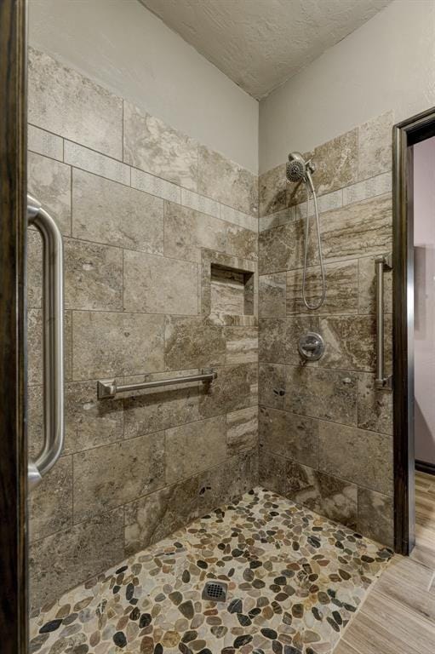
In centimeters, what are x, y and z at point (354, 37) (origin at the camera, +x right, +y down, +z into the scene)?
(69, -147, 156)

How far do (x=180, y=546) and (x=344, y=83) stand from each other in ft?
8.06

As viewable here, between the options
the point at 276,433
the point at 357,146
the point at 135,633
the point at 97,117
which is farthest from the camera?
the point at 276,433

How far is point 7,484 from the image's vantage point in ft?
1.16

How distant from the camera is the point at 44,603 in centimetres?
114

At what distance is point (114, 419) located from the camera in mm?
1333

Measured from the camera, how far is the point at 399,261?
4.59ft

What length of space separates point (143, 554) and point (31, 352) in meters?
1.04

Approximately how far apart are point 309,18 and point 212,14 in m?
0.47

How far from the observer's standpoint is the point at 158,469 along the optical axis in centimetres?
148

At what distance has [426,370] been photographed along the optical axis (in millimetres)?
2314

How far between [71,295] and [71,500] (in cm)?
80

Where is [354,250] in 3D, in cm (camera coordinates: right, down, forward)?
(70, -39, 157)

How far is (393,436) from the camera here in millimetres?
1430

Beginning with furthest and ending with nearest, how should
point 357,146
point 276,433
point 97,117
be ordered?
point 276,433
point 357,146
point 97,117

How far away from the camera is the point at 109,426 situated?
51.8 inches

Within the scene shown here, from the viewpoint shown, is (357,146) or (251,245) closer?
(357,146)

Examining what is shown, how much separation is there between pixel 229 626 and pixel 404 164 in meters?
1.98

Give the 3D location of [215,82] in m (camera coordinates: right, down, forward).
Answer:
(-0.01, -1.40, 1.76)

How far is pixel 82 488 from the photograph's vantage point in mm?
1236

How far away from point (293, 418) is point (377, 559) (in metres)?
0.72

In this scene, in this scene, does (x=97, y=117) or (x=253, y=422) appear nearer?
(x=97, y=117)

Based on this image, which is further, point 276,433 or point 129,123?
point 276,433
